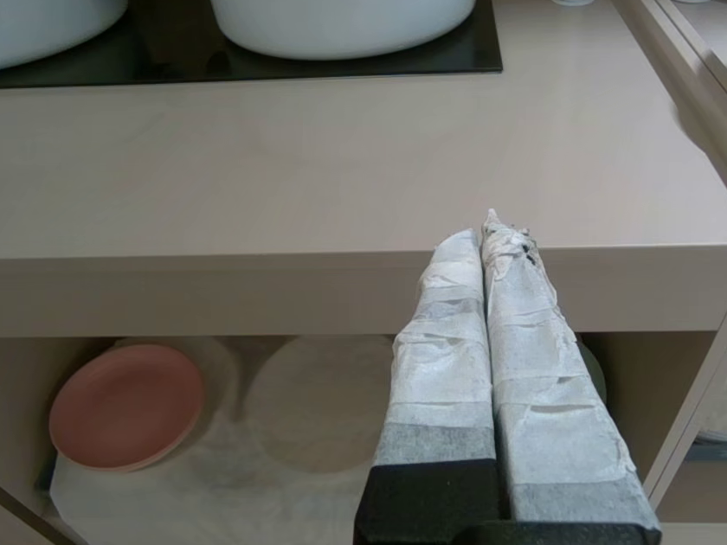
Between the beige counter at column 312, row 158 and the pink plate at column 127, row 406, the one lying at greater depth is the pink plate.
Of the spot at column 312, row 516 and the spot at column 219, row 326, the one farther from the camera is the spot at column 312, row 516.
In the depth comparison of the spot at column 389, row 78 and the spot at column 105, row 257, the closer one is the spot at column 105, row 257.
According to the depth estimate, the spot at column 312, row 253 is 39.2 cm from the camera.
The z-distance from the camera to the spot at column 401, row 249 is 38.1 cm.
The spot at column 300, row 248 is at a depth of 39.6 cm.
